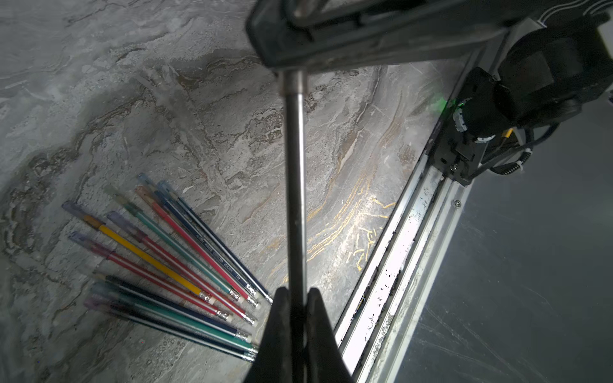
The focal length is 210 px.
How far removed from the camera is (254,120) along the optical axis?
0.970 ft

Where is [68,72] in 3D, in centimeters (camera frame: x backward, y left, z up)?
(-26.8, 29.3, 12.8)

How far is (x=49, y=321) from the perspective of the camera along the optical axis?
21.8 centimetres

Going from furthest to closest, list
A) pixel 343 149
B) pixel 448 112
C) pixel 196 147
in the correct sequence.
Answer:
1. pixel 448 112
2. pixel 343 149
3. pixel 196 147

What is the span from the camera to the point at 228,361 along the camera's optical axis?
0.236 m

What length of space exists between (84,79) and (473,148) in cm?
54.5

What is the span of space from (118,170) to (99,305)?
0.139 m

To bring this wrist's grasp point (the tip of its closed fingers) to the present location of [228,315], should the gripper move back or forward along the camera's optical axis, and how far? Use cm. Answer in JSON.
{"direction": "forward", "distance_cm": 14.7}

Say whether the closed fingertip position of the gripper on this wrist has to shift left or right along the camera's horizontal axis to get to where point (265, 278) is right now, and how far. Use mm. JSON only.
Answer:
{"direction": "left", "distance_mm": 44}

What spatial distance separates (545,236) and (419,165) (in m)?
0.225

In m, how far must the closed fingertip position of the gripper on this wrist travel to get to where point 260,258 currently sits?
0.179

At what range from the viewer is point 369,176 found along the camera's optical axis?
309mm

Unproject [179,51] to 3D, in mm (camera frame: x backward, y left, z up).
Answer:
(-297, 169, 168)

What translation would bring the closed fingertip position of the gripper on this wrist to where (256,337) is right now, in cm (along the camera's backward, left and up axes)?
(-15.0, 5.2, -11.7)

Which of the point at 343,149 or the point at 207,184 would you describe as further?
the point at 343,149

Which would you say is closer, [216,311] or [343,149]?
[216,311]

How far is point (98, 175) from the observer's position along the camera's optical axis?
0.824 feet

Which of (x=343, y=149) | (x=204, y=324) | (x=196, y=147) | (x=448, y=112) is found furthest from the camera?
(x=448, y=112)

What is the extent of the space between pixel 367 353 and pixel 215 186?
27.0cm

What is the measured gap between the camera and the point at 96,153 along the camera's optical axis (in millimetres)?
256

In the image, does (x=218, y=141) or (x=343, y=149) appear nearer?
(x=218, y=141)

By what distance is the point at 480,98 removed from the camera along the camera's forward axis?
30.4 centimetres

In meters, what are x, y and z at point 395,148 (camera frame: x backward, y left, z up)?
(-0.324, -0.142, 0.046)

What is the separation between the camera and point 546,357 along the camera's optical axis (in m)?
0.295

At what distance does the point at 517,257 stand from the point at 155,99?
551 millimetres

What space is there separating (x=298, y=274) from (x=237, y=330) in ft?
0.698

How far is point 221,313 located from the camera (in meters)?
0.241
